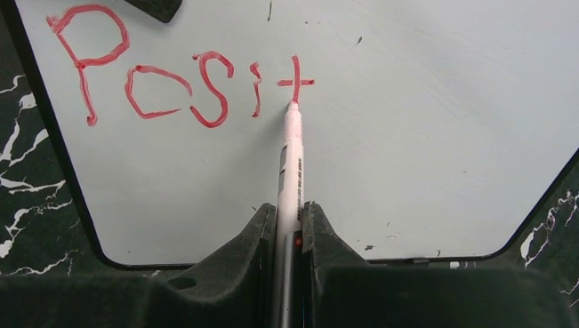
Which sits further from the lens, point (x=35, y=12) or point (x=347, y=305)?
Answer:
Point (x=35, y=12) sits farther back.
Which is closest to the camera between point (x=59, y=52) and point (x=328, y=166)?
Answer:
Closer: point (x=59, y=52)
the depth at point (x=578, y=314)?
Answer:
Somewhere near 33.3cm.
